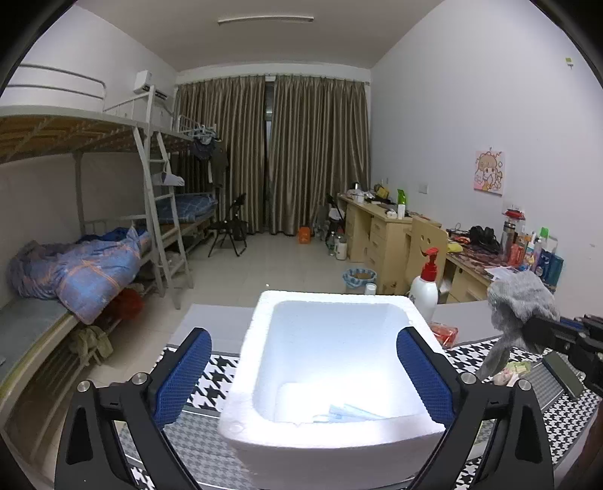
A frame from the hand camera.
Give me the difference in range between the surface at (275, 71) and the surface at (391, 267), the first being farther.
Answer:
0.98 m
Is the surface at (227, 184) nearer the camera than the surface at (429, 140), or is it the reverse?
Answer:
the surface at (429, 140)
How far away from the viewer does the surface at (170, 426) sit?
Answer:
0.21 m
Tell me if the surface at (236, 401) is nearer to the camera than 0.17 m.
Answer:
yes
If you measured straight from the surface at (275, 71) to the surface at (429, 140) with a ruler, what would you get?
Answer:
2.73 m
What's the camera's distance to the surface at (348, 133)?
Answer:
3.27 m
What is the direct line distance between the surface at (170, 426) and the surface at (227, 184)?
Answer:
3.65 m
